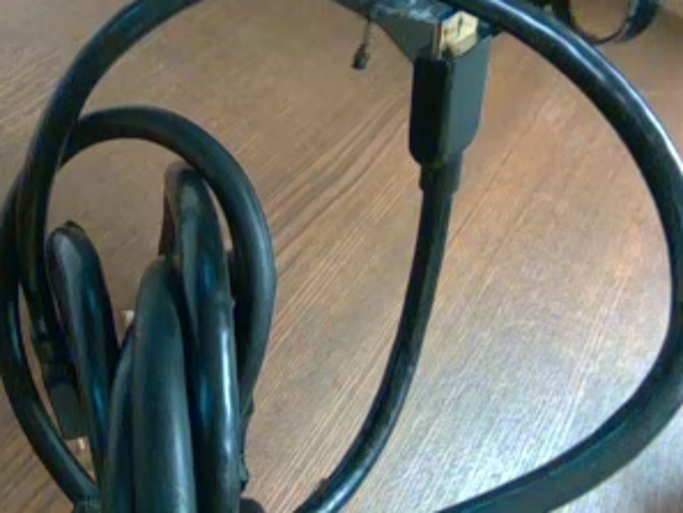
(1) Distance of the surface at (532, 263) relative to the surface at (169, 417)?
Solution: 0.469 metres
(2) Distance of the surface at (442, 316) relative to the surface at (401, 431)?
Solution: 0.090 metres
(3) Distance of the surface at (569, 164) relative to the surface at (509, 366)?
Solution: 0.229 metres
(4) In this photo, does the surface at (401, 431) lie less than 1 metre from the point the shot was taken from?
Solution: yes
